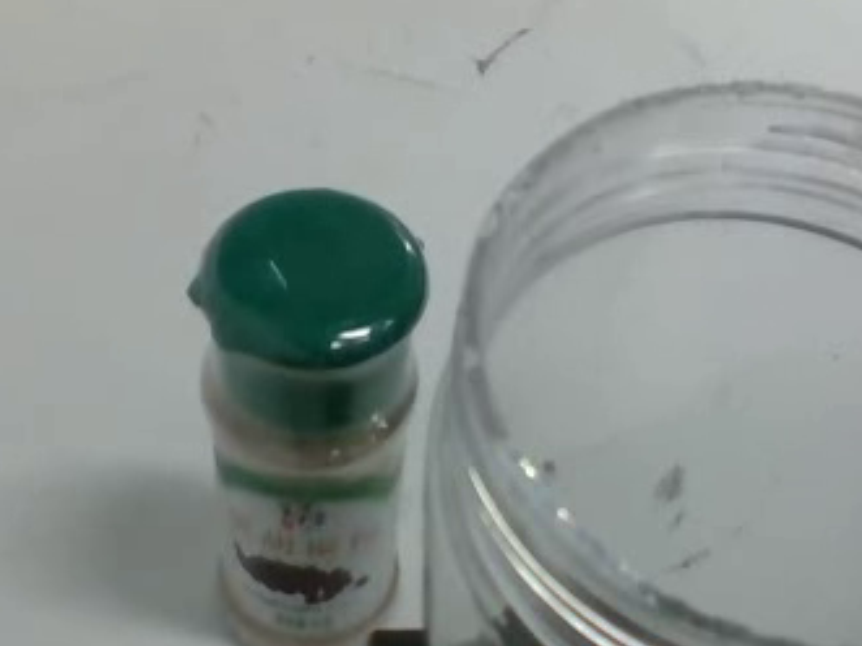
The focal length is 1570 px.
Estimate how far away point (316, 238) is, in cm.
25.4
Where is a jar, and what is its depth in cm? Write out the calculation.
Pixel: (308, 287)
Opposite edges: (212, 427), (402, 427)
Size in the image = 402 - 212 = 190 px
Real size ≈ 3.3 cm
Distance from the camera = focal length × real size / size in the image = 1570 × 3.3 / 190 = 27.3 cm
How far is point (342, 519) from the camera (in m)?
0.28
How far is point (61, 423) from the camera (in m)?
0.36
